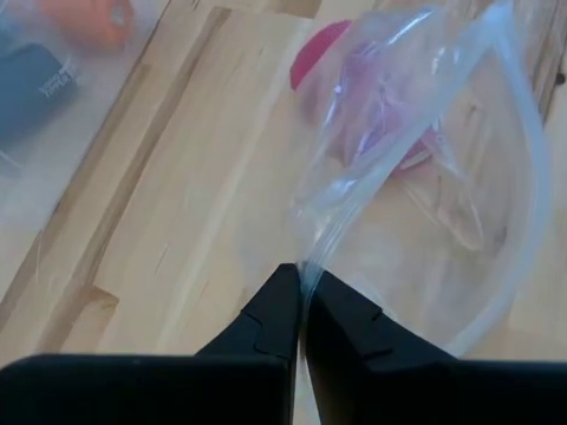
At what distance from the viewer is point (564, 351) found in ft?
0.680

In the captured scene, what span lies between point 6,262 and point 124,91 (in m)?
0.160

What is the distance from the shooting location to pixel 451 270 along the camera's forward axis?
0.227 m

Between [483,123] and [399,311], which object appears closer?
[399,311]

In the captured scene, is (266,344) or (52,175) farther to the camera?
(52,175)

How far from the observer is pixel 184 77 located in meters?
0.298

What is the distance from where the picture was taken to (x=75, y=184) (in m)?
0.280

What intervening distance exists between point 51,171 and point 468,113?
0.996 feet

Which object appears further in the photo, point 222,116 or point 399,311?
point 222,116

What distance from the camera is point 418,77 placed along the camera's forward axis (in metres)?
0.265

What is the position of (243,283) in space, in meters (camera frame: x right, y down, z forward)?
(-0.025, 0.045, 0.239)

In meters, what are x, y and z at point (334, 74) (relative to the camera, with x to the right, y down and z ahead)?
(0.035, -0.094, 0.266)

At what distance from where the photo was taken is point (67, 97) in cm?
29.8

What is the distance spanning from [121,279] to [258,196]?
0.109 meters

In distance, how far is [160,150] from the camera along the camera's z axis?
11.01 inches

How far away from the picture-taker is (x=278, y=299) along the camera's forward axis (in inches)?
3.15

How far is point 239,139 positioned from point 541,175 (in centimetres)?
19.0
